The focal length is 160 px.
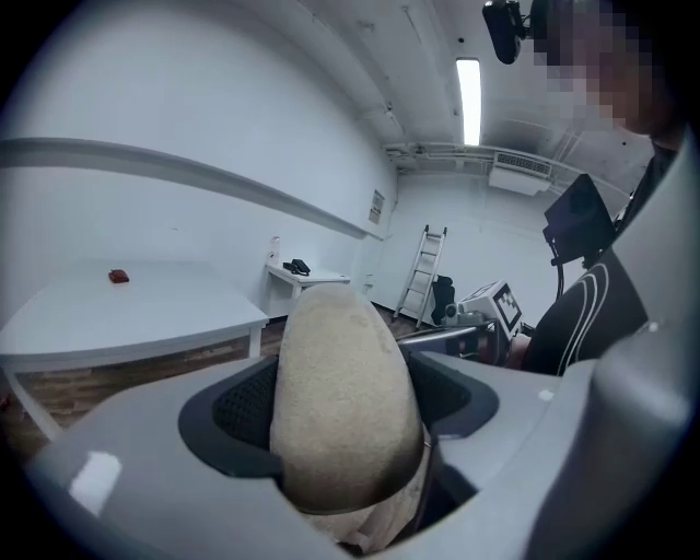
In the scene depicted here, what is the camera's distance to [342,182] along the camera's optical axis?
72.72 inches

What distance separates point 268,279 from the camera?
1.595 metres

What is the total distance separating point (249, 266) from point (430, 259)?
2.771m

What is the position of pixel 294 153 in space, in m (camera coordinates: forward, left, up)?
(1.244, 0.506, 1.151)

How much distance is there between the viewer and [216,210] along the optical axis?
1.016 metres

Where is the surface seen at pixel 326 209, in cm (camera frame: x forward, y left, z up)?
(177.8, 27.2, 80.2)

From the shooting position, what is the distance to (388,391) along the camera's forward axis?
0.065 meters

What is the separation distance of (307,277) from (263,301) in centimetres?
64.6

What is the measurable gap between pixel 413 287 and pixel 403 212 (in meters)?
1.478

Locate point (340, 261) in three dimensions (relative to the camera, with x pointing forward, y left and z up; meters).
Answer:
(2.506, 0.149, 0.276)

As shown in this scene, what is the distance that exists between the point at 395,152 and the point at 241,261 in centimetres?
284.1

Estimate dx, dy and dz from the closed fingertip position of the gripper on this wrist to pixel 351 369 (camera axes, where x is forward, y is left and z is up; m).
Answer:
(-0.041, 0.007, 0.013)

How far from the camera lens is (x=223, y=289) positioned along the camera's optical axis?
0.707 meters

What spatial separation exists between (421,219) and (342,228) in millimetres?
1616

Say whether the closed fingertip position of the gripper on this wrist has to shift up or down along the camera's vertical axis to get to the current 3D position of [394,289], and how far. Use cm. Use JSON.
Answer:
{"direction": "down", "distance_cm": 13.1}

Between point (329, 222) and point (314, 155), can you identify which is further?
point (329, 222)

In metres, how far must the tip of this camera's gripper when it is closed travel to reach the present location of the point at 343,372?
0.045

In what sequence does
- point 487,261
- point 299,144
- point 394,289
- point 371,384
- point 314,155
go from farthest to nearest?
point 394,289, point 487,261, point 314,155, point 299,144, point 371,384

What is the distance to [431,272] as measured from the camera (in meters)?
2.658

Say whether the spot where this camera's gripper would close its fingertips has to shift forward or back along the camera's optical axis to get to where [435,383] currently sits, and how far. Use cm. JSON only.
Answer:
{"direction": "back", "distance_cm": 4.6}

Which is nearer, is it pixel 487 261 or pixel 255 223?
pixel 255 223

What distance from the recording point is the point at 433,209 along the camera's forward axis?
2.746 meters

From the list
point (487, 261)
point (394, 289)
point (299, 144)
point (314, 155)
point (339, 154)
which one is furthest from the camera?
point (394, 289)

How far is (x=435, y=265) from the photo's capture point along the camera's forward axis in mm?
2620

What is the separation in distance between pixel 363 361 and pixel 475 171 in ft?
12.136

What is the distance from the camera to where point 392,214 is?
3.170m

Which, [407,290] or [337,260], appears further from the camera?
[407,290]
